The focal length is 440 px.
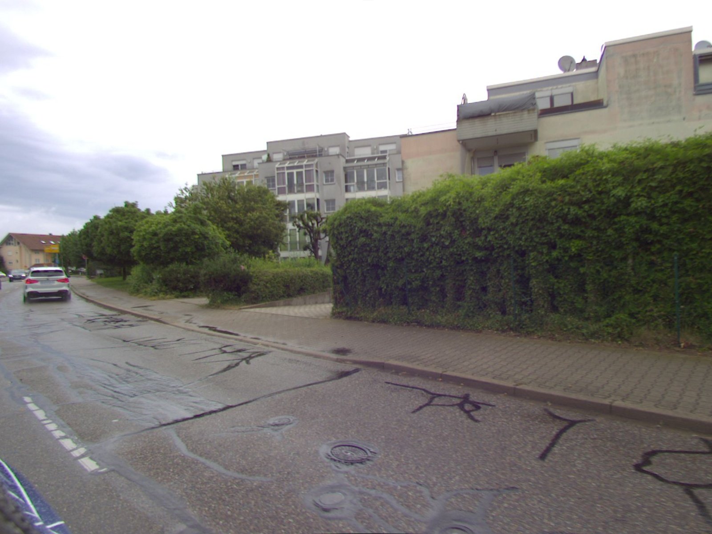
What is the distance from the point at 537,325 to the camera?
295 inches

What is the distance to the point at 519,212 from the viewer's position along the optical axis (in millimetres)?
7748

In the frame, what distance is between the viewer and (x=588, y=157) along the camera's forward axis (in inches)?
295

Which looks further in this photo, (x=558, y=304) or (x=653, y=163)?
(x=558, y=304)

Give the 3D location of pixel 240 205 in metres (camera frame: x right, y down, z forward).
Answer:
(-8.15, -4.22, 31.54)

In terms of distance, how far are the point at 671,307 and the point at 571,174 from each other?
2.63 metres

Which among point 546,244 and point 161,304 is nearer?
point 546,244

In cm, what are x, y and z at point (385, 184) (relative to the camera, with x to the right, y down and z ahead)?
(287, -786, 4317)

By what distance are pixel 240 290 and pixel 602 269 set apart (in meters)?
12.2

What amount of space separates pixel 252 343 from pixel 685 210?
13006mm

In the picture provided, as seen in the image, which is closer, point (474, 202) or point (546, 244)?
point (546, 244)

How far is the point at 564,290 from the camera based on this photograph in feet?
25.0

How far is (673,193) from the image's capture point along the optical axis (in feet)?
20.6

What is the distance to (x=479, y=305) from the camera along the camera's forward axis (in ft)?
28.7

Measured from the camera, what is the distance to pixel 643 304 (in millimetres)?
6795

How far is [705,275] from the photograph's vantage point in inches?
247

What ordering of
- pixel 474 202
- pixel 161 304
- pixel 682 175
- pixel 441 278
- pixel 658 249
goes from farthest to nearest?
pixel 161 304 → pixel 441 278 → pixel 474 202 → pixel 658 249 → pixel 682 175

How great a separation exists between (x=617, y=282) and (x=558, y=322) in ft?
3.66

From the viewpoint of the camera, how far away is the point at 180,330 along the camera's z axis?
11.4 m

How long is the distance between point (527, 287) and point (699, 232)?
279 centimetres

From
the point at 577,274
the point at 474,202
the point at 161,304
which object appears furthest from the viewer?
the point at 161,304

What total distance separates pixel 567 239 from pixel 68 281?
873 inches

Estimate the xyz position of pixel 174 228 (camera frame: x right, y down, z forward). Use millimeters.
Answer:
(-8608, -1803, 21392)
